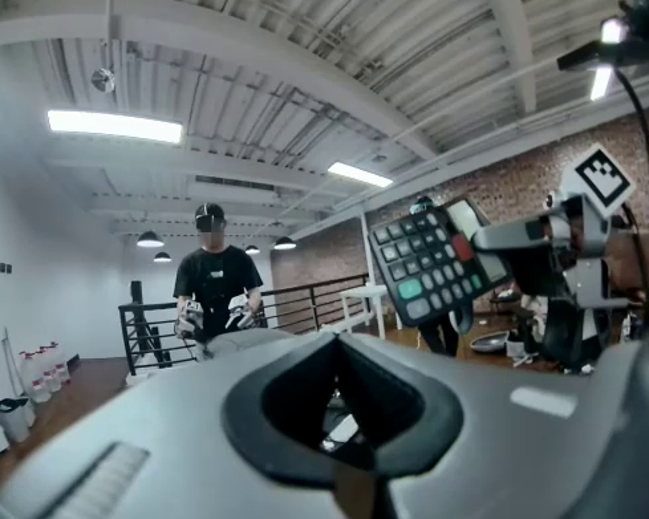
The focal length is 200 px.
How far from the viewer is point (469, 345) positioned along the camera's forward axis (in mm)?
1985

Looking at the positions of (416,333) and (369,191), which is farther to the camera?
(369,191)

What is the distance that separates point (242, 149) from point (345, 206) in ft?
8.758

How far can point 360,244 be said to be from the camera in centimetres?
445.9

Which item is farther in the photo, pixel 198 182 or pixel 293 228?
pixel 293 228

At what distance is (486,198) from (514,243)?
3416mm

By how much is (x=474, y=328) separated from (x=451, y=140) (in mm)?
2970

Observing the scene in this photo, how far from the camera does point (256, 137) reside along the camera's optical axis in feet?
7.271

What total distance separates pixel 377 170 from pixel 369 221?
3.741 ft

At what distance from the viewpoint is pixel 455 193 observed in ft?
9.353

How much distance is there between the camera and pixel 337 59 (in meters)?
1.269

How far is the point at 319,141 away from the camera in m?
2.493

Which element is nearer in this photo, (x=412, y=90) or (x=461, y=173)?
(x=412, y=90)

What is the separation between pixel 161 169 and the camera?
1970 millimetres

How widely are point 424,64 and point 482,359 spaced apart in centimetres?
303.1

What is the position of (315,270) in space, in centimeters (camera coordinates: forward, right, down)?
(561.9, -26.2, 30.2)

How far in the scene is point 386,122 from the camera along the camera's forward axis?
1.780m

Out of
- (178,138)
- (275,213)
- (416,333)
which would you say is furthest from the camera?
(275,213)

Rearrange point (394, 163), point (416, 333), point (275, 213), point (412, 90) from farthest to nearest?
point (275, 213) → point (394, 163) → point (416, 333) → point (412, 90)

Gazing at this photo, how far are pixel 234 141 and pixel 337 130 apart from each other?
1373 millimetres

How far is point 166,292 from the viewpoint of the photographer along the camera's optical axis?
4.548 metres

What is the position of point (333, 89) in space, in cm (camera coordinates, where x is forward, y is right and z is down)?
(131.1, 7.1, -139.7)

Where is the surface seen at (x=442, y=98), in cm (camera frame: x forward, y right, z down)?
(174.4, 143.5, -191.5)
